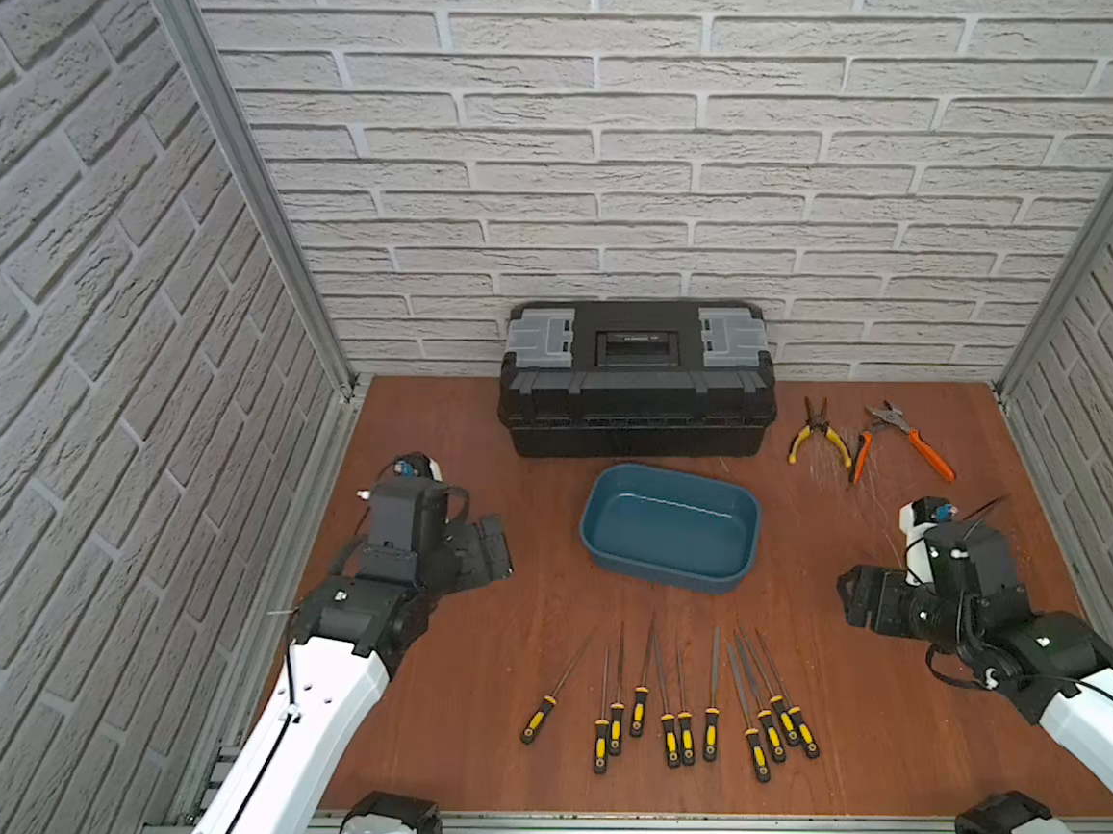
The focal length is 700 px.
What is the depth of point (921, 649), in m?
0.93
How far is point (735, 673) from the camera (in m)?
0.90
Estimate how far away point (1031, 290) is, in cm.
112.8
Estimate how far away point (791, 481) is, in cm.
109.4
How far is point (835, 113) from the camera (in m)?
0.91
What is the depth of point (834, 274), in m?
1.11
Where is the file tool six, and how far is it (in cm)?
(685, 755), 82.3 cm
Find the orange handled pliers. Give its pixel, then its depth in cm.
(886, 415), 118.0 cm
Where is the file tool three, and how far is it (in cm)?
(617, 709), 86.9 cm
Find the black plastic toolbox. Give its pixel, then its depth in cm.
(580, 378), 99.5 cm
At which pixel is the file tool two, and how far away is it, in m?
(602, 726), 0.850 m
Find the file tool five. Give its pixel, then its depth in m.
(671, 735), 0.842 m
